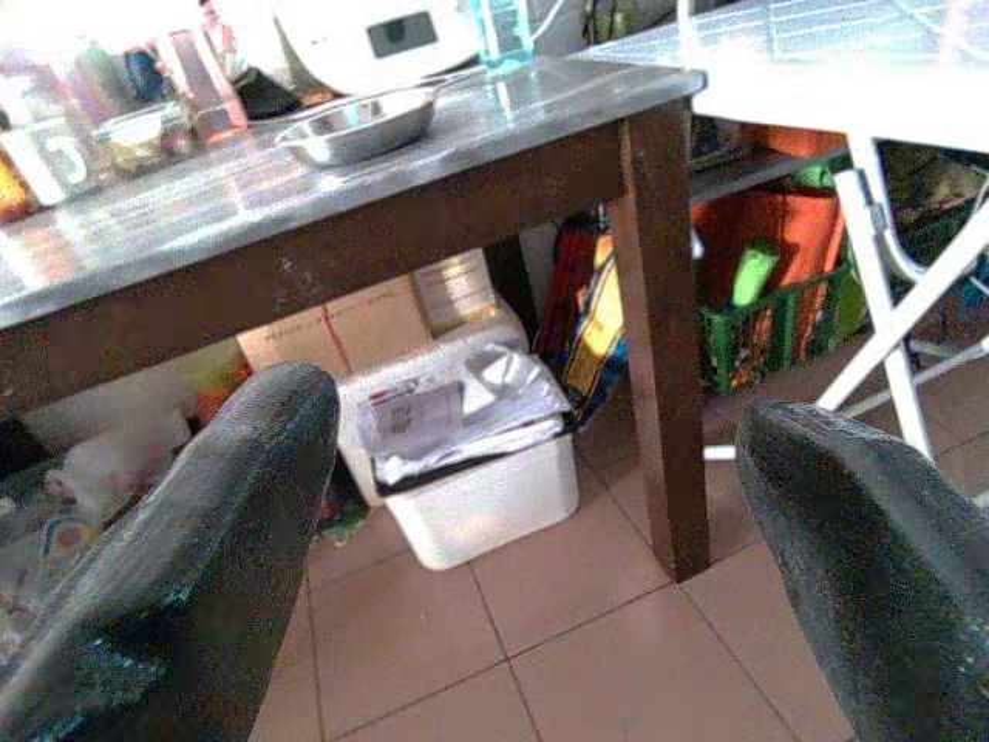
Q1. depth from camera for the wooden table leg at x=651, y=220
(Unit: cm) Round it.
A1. It's roughly 63 cm from the lens.

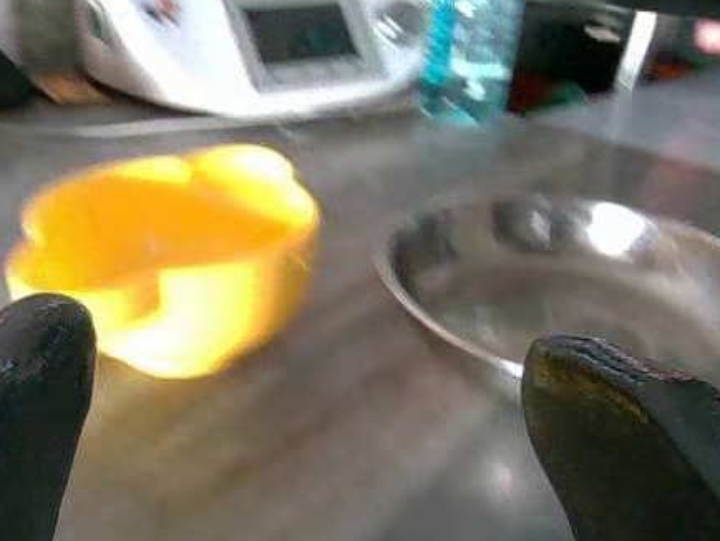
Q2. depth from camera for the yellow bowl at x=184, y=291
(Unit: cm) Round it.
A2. It's roughly 21 cm from the lens.

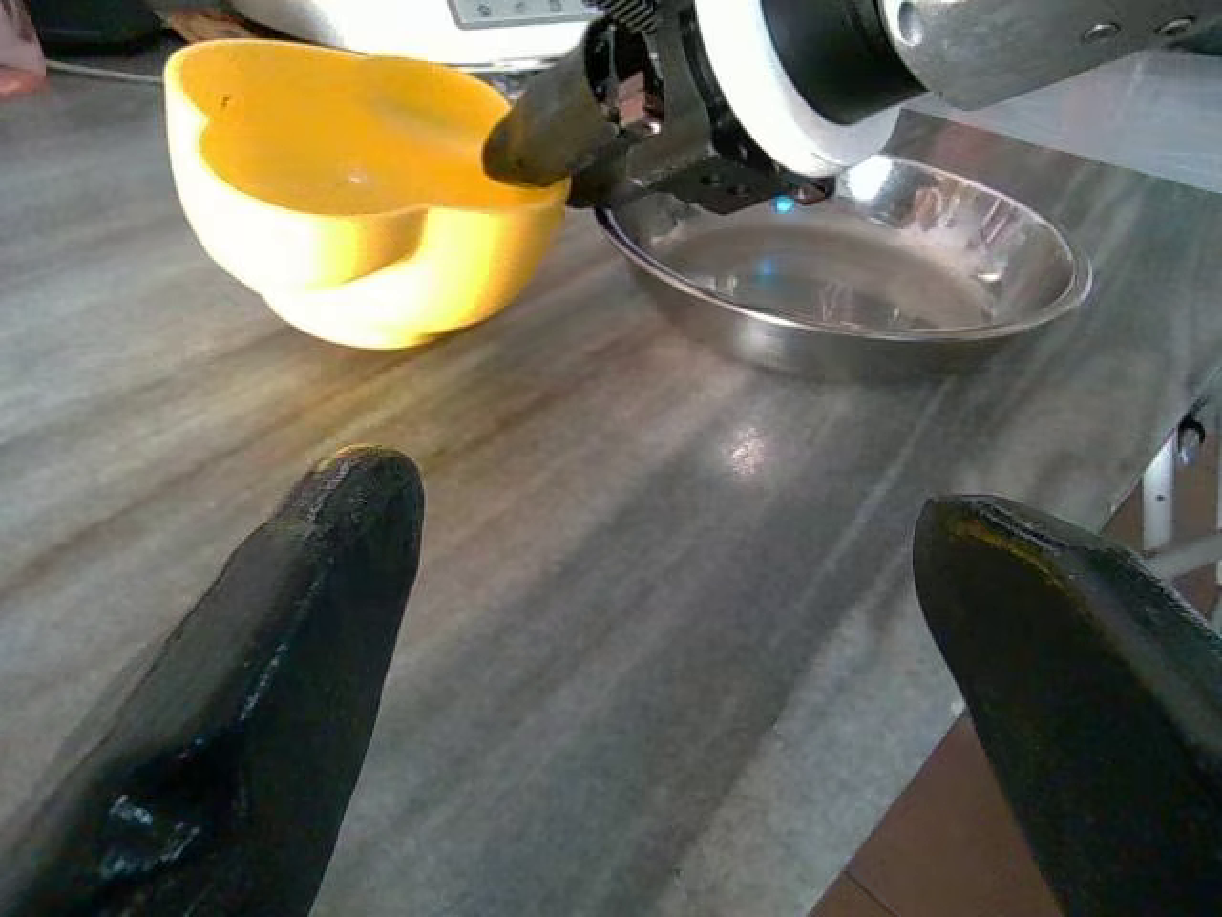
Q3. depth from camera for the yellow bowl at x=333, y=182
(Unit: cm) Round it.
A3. It's roughly 24 cm from the lens.

